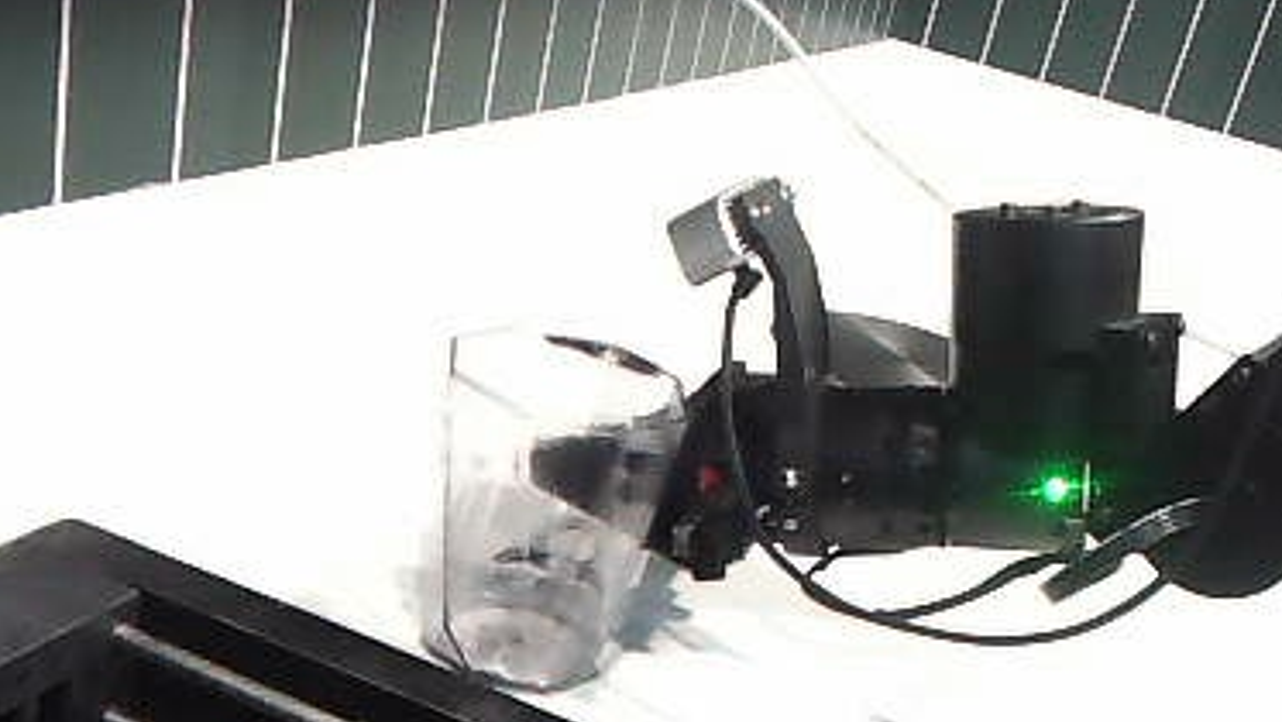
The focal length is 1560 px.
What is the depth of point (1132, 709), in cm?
61.0
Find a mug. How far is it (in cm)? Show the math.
Position in the image: (544, 503)
Edges: (524, 688), (575, 334)
Size in pixels = √((575 - 524)² + (688 - 334)²) = 358 px
Physical size ≈ 12.1 cm
Depth = focal length × physical size / size in pixels = 1560 × 12.1 / 358 = 52.7 cm
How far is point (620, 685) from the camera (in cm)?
53.7
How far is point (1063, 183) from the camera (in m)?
1.45
